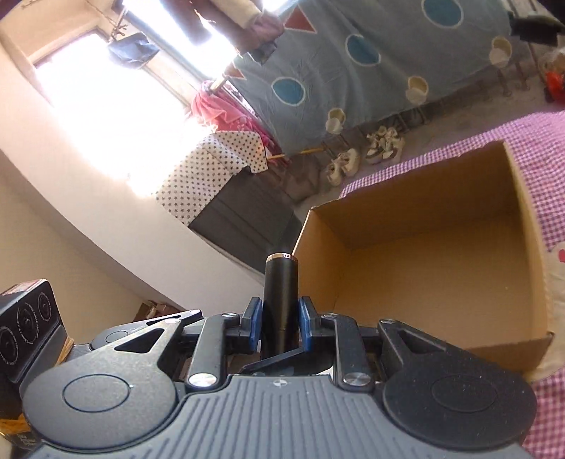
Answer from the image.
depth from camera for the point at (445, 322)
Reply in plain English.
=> Close to 24.9 centimeters.
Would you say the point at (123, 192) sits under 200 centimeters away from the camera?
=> Yep
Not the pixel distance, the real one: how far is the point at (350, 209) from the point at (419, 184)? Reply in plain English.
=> The distance is about 11.5 centimeters.
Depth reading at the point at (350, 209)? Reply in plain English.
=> Close to 37.9 centimeters.
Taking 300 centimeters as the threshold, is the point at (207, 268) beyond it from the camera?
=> Nope
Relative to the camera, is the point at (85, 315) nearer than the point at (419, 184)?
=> Nope
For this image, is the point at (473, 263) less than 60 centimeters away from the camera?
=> Yep
